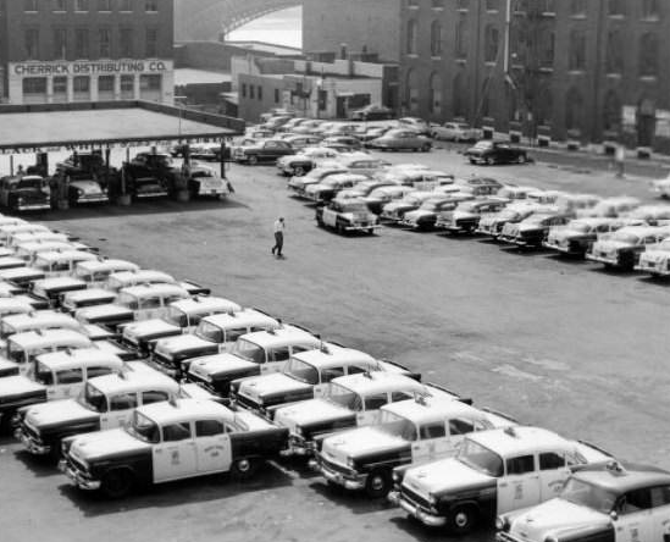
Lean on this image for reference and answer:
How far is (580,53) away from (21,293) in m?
18.0

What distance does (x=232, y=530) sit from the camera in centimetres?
1921

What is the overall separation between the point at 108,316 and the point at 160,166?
25388 mm

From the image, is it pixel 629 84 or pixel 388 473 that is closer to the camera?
pixel 629 84

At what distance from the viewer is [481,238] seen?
46.5 m

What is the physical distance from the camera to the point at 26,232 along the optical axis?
40.9 m

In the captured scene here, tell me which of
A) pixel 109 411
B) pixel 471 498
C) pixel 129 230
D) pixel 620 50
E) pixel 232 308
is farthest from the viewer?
pixel 129 230

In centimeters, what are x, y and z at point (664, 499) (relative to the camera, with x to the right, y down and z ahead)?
(452, 314, 1817)

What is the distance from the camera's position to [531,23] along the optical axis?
31084 mm

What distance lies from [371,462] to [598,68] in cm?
714

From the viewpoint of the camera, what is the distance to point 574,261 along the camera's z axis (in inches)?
1666

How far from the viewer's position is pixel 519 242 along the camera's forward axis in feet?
144

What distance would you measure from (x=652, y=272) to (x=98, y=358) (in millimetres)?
20027

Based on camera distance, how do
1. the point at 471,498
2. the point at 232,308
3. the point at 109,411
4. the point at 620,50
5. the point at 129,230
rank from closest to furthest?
the point at 620,50, the point at 471,498, the point at 109,411, the point at 232,308, the point at 129,230

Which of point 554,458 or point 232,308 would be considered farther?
point 232,308

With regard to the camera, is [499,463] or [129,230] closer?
[499,463]

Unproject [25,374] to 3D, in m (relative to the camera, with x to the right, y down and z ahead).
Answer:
(-5.89, 1.96, 25.09)

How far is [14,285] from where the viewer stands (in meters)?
35.0

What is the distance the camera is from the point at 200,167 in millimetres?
62864

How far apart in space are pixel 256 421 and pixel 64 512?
3.80 metres

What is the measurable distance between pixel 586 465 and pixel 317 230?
29023mm

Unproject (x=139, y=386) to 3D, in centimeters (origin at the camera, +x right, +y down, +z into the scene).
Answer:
(-342, 202, 2312)

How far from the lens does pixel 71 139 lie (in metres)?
53.1
